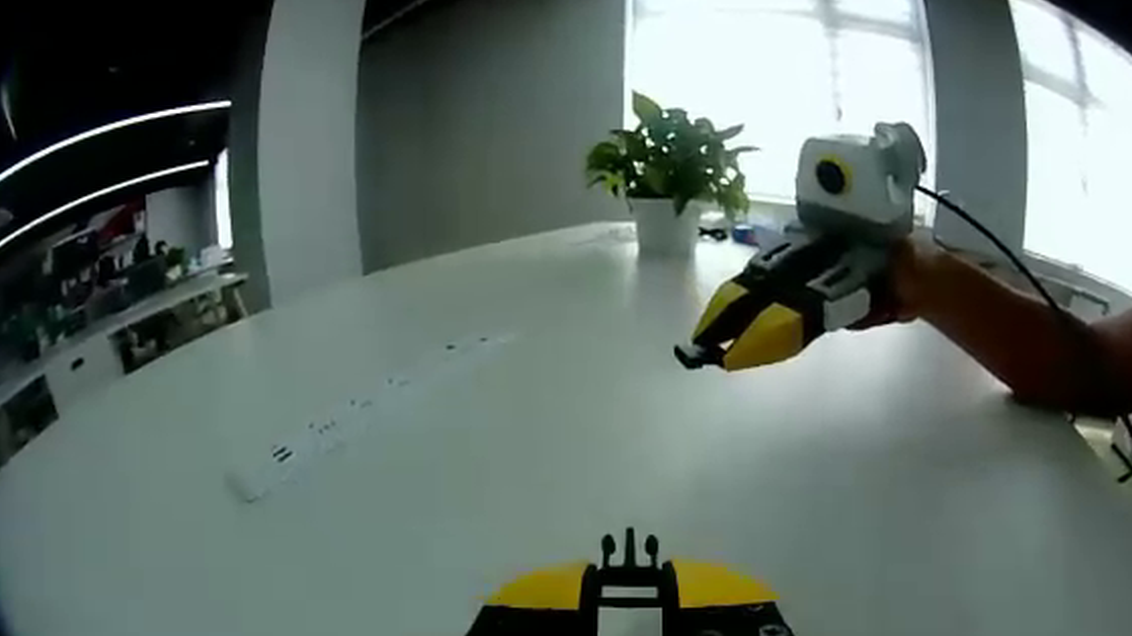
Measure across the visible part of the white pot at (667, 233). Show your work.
True size ≈ 12.9 cm
Opposite edges: (636, 227), (697, 227)
Apparent size = 697 - 636 = 61 px
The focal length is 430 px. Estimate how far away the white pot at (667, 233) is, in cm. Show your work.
Distance from the camera = focal length × true size / apparent size = 430 × 12.9 / 61 = 90.9 cm
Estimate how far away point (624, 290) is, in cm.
60.9
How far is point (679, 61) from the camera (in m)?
1.876
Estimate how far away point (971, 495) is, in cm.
17.9
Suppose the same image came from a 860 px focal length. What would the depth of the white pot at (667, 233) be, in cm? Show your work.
Distance from the camera = focal length × true size / apparent size = 860 × 12.9 / 61 = 181.9 cm
